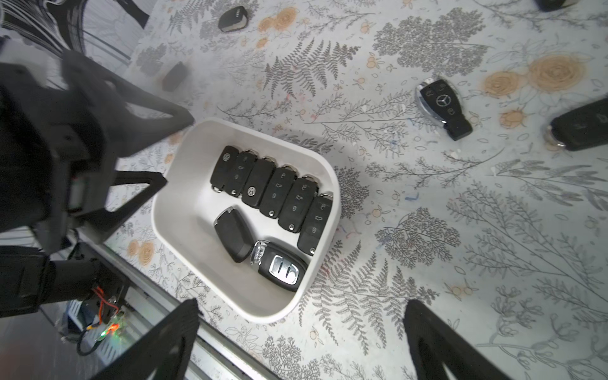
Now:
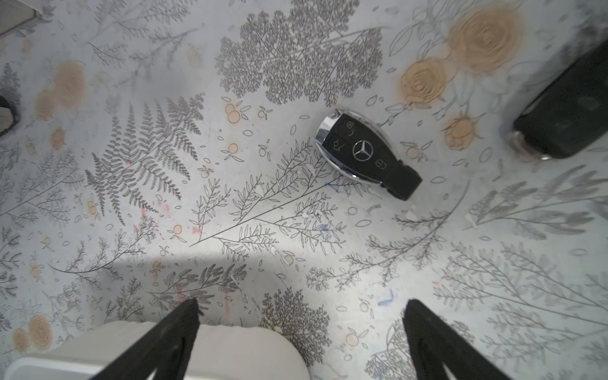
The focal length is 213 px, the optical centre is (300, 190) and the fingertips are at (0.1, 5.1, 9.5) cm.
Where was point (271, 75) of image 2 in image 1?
[406, 50]
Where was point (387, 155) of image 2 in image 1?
[457, 108]
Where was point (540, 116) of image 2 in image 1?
[567, 118]
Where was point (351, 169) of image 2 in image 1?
[430, 108]
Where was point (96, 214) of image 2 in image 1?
[259, 87]
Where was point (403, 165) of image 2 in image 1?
[465, 118]
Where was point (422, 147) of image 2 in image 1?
[482, 118]
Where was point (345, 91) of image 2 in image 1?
[448, 72]
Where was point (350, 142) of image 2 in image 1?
[438, 93]
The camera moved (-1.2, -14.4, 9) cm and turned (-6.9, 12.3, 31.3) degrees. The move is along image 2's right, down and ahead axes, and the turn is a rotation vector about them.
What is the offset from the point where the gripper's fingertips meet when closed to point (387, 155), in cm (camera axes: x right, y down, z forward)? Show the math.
Match in image 1: (457, 108)
Lens distortion: small
Corrected for the turn = (457, 108) rotated by (6.9, -12.3, -31.3) degrees = (339, 31)
Shift in y = 31 − 155 = -124 px
Pixels from centre = 31 − 190 = -159 px
Depth = (focal length × move down − pixels from centre × move ahead) / shift = (213 × (-14.4) − (-159) × 9) / (-124) = (-3067.2 − (-1431)) / (-124) = -1636.2 / (-124) = 13.2 cm
Right of the camera ≈ 5.4 cm
Down from the camera ≈ -2.0 cm
Offset = (right, down, depth) − fingertips = (5.4, -2.0, 13.2) − (0.1, 5.1, 9.5) = (5.3, -7.1, 3.7) cm
Is that point where the fingertips would close? no
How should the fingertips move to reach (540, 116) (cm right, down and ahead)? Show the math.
Match in image 1: (567, 118)
Lens distortion: small
Corrected for the turn = (567, 118) rotated by (6.9, -12.3, -31.3) degrees = (421, 0)
Shift in x = 421 − 540 = -119 px
Pixels from centre = 421 − 300 = 121 px
Depth = (focal length × move right − pixels from centre × move ahead) / shift = (213 × (-1.2) − 121 × 9) / (-119) = (-255.6 − 1089) / (-119) = -1344.6 / (-119) = 11.3 cm
Right of the camera ≈ 12.7 cm
Down from the camera ≈ -3.7 cm
Offset = (right, down, depth) − fingertips = (12.7, -3.7, 11.3) − (0.1, 5.1, 9.5) = (12.6, -8.8, 1.8) cm
Is that point where the fingertips would close? no
